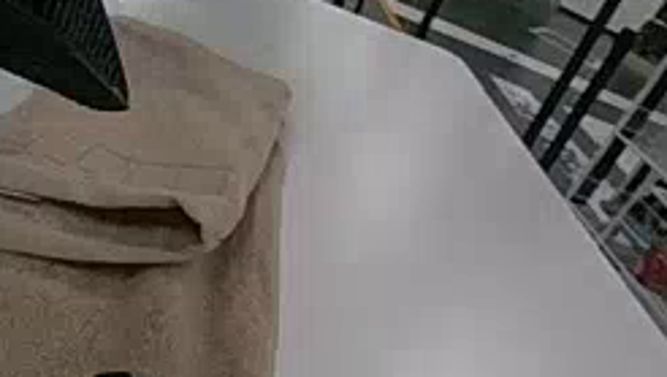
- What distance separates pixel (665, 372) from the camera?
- 44 centimetres
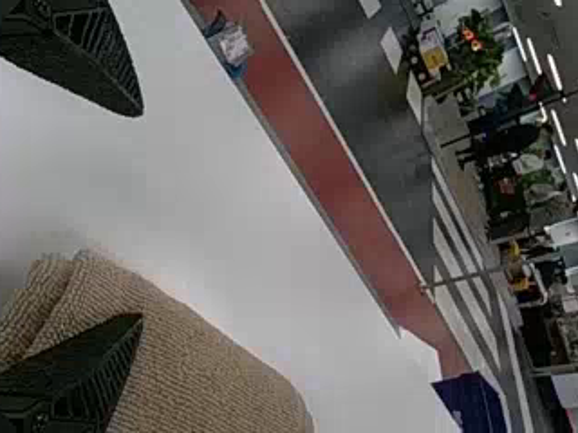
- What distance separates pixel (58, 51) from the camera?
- 13 centimetres
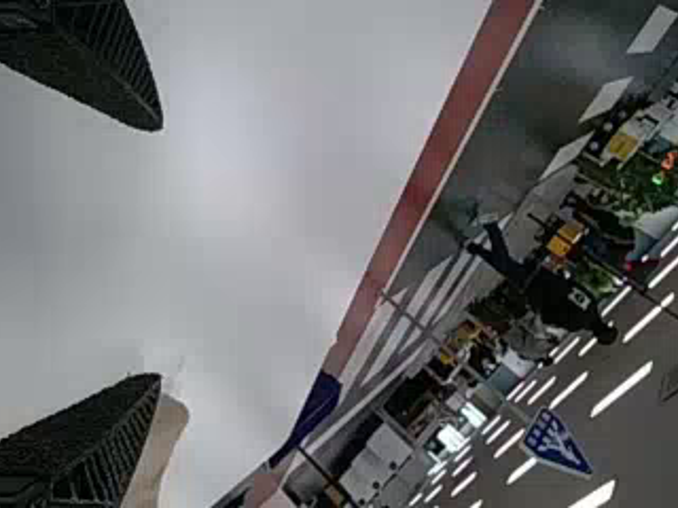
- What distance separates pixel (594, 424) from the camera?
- 619 centimetres
